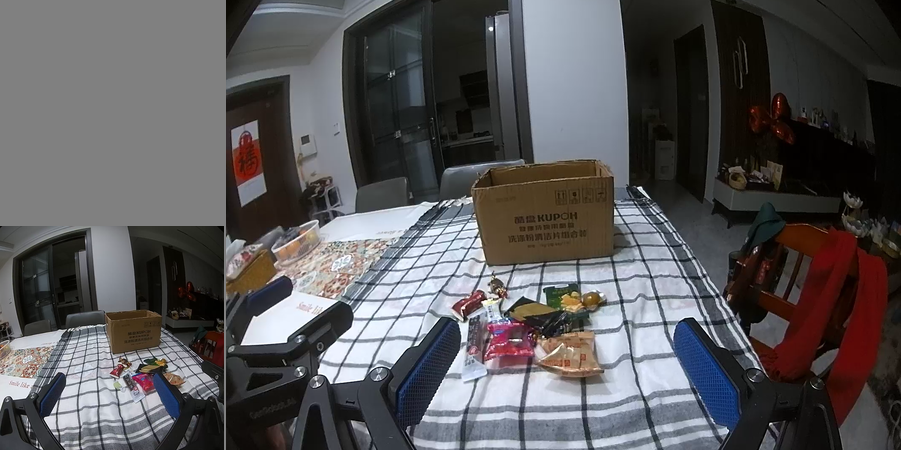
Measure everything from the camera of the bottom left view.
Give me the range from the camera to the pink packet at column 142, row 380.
27.8 cm.
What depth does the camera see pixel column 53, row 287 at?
140.3 cm.
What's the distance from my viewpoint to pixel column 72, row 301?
339.1 cm.
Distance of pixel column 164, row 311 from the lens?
258.0 cm.
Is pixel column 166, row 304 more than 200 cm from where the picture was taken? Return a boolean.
True
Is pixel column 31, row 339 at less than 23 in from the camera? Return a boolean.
False
